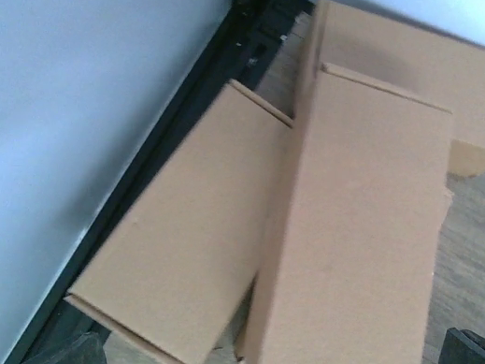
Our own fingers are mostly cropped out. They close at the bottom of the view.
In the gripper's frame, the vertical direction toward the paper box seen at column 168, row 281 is down.
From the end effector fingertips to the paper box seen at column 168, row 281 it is 15.0 centimeters.
